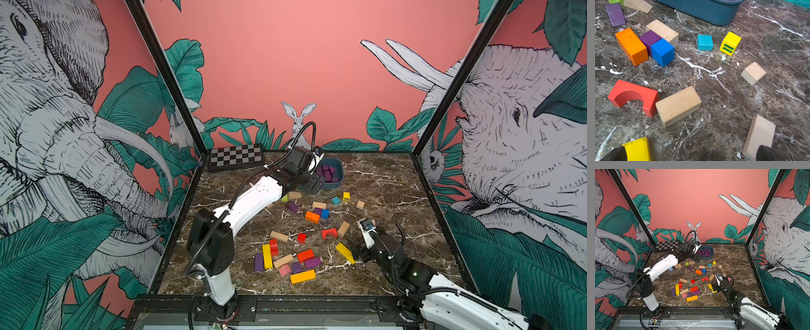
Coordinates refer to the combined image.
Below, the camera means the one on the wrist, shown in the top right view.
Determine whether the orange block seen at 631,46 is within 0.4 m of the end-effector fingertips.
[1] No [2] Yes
2
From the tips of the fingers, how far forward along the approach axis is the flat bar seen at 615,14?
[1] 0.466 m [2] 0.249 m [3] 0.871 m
2
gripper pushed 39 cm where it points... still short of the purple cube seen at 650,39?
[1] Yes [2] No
2
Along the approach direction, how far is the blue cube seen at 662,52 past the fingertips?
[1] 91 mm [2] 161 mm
2
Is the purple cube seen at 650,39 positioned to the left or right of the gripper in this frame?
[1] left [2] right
1
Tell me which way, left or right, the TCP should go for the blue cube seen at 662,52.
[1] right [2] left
2
